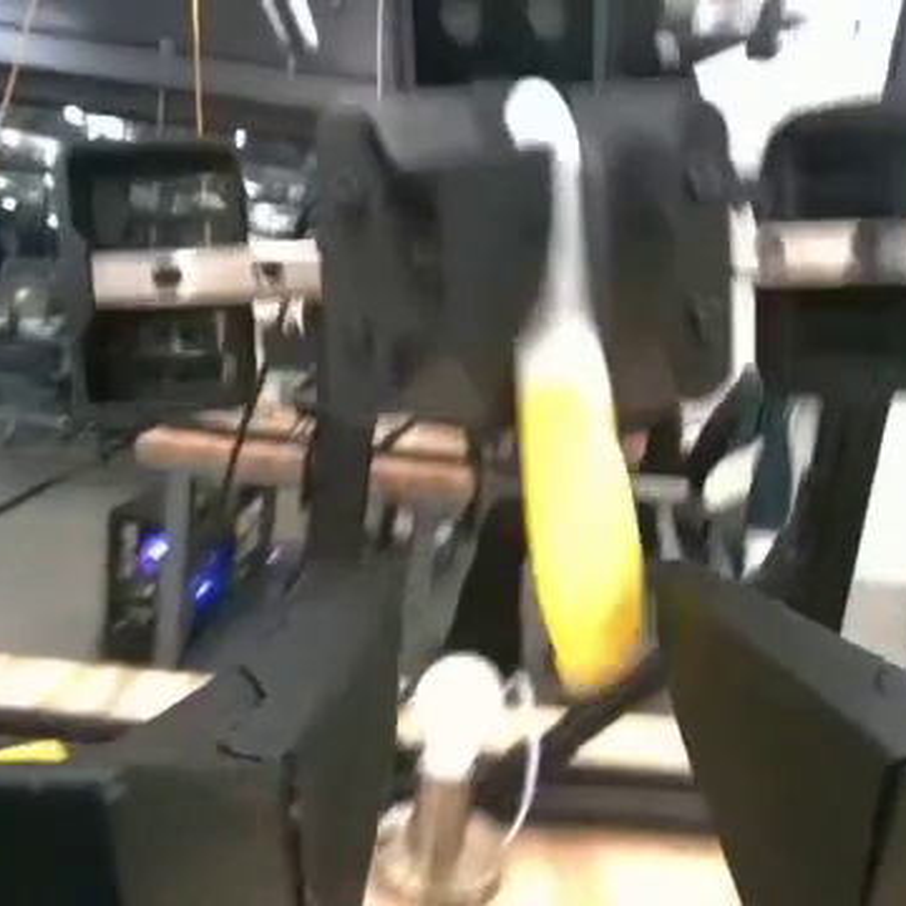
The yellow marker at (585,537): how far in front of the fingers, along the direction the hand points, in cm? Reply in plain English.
In the gripper's forward direction, the gap from the tips to the yellow marker at (585,537) measures 0.7 cm.
